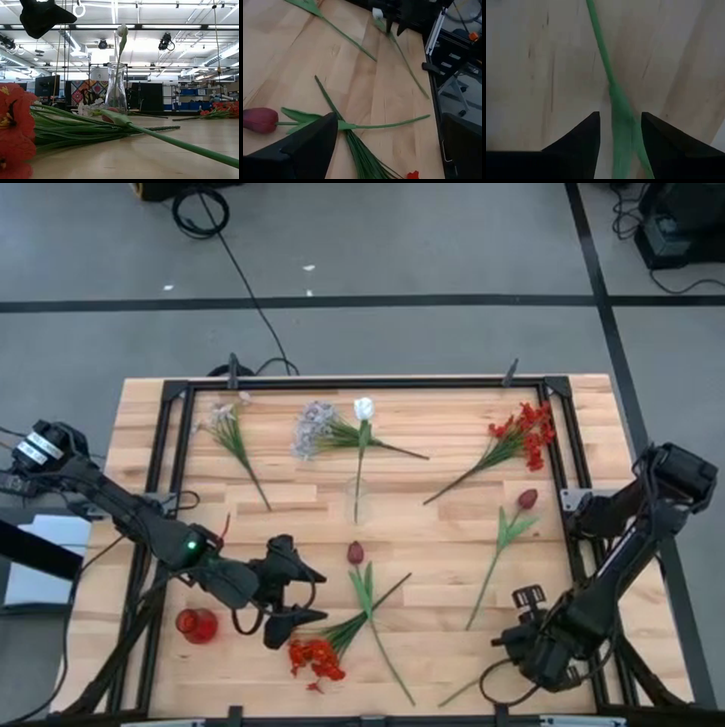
Q1. How far away from the viewer does the dark red tulip located at (257, 120) sit? A rough figure will do. Don't use digits.
A1. Twenty-three centimetres.

Q2. What's the z-distance of the surface at (275, 18) from the camera? A rough figure will do. Don't use digits.
A2. Forty centimetres.

Q3. The surface at (349, 11) is how far from the camera? A rough figure will do. Don't use digits.
A3. Fifty-three centimetres.

Q4. Q: distance between the dark red tulip located at (257, 120) and the surface at (349, 11)? A rough figure will do. Don't use digits.
A4. Forty-two centimetres.

Q5. Under 10 centimetres from the camera, the surface at (274, 138)? Answer yes or no.
A5. No.

